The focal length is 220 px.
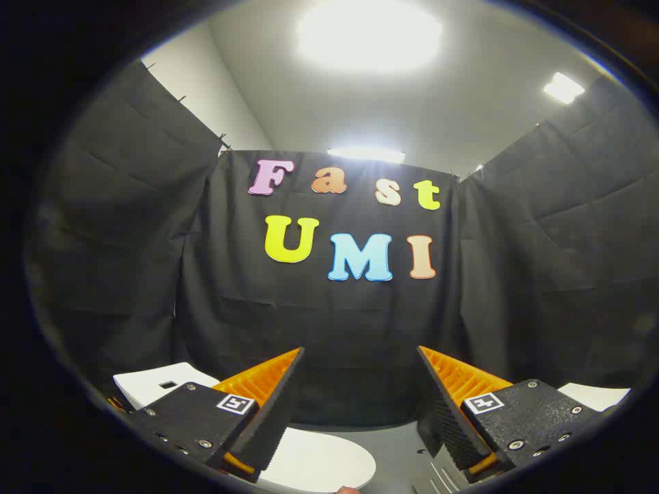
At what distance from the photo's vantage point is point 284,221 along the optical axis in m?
1.30

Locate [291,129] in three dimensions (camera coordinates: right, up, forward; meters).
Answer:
(-0.582, 1.800, 2.621)

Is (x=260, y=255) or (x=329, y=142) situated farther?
(x=329, y=142)

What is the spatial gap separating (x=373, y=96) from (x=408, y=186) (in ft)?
4.77

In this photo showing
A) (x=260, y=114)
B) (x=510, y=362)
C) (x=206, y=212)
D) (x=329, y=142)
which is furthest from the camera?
(x=329, y=142)

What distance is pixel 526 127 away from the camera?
1.45m

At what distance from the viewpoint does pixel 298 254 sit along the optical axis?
124.3 centimetres

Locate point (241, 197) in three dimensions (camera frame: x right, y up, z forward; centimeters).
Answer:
(-55.5, 34.6, 129.6)

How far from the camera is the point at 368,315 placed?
1.13 m

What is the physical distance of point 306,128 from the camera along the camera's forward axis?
2.59m

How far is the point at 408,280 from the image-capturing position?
3.913ft

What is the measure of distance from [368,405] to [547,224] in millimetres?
1414

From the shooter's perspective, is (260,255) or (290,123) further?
(290,123)

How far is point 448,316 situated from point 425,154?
2.54m

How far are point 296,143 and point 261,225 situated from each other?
7.453 ft

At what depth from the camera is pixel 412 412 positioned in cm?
94.1

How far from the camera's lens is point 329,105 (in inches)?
83.19

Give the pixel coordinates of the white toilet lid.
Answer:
[326,464]
